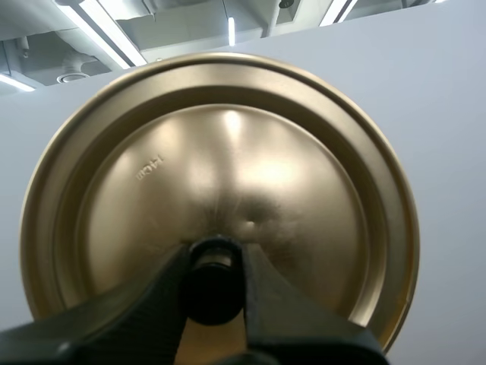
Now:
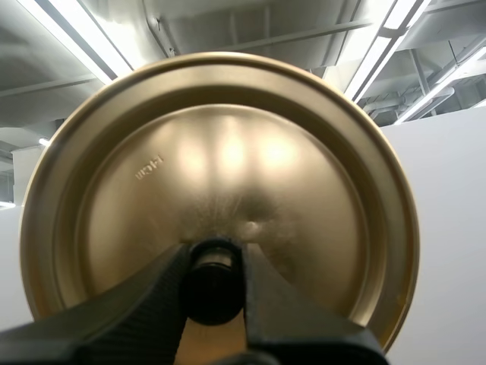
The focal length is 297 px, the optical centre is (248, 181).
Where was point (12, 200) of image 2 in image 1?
out of view
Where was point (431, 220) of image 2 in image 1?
[417, 124]
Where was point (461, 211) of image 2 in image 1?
[449, 113]
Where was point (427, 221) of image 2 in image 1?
[412, 125]
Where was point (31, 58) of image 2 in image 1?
out of view
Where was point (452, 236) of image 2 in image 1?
[438, 142]
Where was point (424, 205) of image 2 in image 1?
[411, 107]
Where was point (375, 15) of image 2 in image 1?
out of view
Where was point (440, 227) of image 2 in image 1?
[425, 132]
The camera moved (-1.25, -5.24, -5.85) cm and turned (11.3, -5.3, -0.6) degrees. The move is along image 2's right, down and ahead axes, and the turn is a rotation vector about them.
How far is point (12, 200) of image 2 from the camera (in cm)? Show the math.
Same point in image 1: out of view, so can't triangulate
Estimated depth ≈ 333.0 cm
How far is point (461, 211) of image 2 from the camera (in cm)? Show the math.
Same point in image 1: (449, 113)
Lens distortion: small
Corrected for the turn = (449, 113) rotated by (-11.3, 5.3, 0.6) degrees = (486, 172)
Disparity in y = 172 - 211 = -39 px
Pixels from centre = 172 - 181 = -9 px
Depth = (focal length * move down - pixels from centre * move ahead) / disparity = (297 * (-5.24) - (-9) * (-5.85)) / (-39) = (-1556.28 - 52.65) / (-39) = -1608.93 / (-39) = 41.3 cm
